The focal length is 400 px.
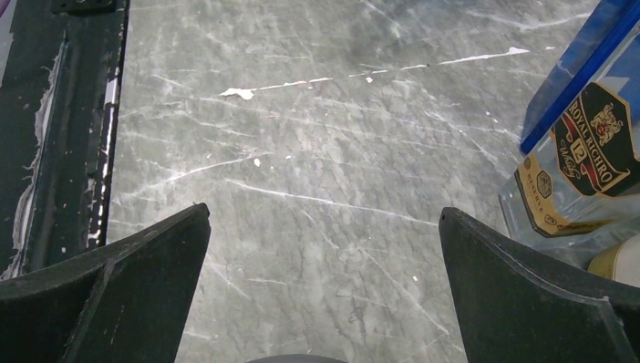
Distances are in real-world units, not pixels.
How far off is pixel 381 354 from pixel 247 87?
277 millimetres

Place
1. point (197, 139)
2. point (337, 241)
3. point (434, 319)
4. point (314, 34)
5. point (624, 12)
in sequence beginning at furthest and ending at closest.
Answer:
point (314, 34) → point (197, 139) → point (337, 241) → point (434, 319) → point (624, 12)

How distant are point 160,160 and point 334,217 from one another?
172mm

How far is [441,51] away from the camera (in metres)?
0.413

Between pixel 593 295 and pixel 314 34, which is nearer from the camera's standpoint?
pixel 593 295

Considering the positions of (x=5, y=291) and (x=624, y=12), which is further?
(x=624, y=12)

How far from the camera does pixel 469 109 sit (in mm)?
380

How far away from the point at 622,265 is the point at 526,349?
0.745 ft

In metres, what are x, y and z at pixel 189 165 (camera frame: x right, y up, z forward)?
(-0.120, 0.015, 0.370)

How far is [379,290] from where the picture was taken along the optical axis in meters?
0.314

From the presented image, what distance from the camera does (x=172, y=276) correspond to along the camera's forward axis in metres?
0.122

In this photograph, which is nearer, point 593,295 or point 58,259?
point 593,295

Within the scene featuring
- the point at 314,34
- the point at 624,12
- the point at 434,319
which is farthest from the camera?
the point at 314,34

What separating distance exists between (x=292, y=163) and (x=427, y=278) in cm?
15.4

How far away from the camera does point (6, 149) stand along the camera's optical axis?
38.3 centimetres

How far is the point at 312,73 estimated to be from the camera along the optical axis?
1.341ft

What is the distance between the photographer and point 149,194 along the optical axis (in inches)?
14.17

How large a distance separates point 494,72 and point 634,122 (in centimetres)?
23.7

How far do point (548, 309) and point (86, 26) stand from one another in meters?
0.526

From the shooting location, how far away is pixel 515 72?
0.397 m

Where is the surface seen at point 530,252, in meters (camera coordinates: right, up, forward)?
(0.052, -0.018, 0.097)

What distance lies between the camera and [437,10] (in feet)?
1.441

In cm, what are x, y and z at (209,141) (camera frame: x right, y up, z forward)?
(-10.5, 3.8, 38.0)
